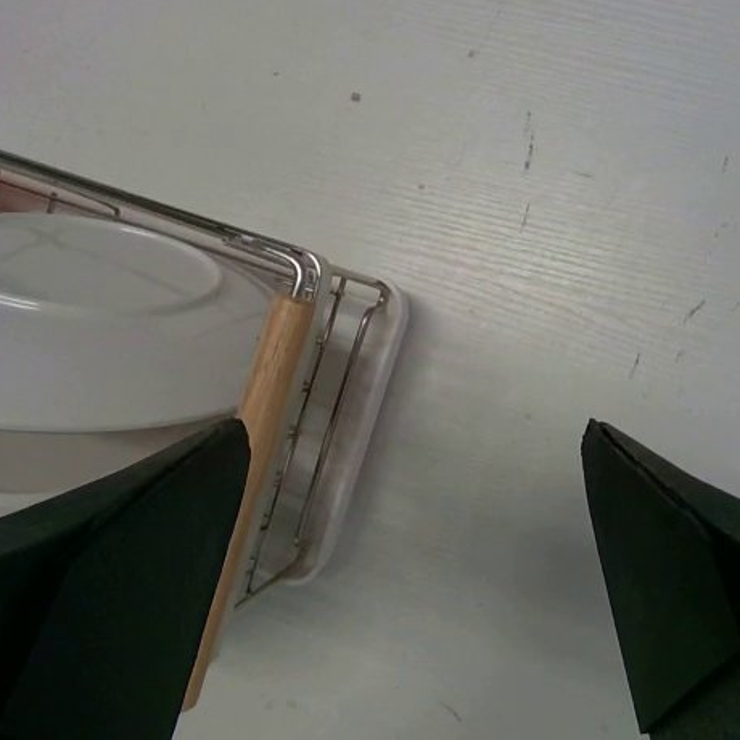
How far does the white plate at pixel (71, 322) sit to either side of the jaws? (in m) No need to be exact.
left by 0.12

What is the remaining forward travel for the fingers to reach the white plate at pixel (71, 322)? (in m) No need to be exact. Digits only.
0.07

